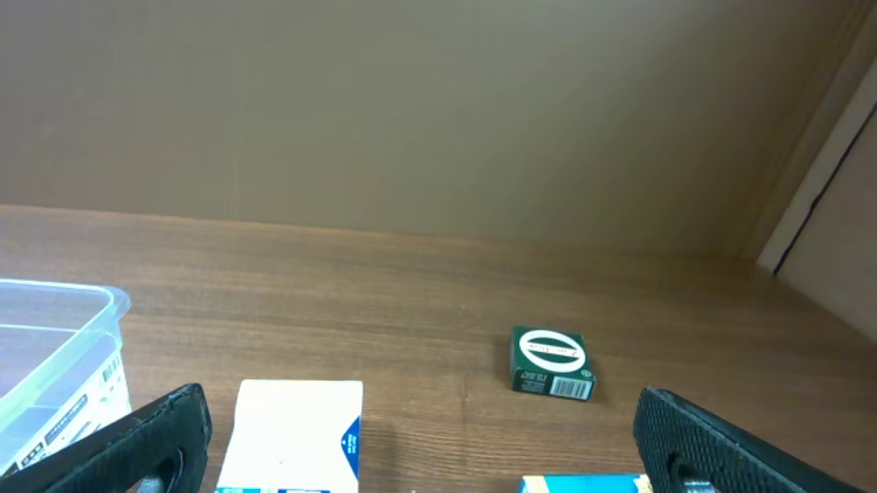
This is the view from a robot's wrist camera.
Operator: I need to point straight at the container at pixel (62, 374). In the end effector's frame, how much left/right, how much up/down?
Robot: 18.5 cm to the left, 7.8 cm down
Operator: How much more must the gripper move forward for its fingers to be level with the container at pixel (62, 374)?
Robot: about 9.8 cm
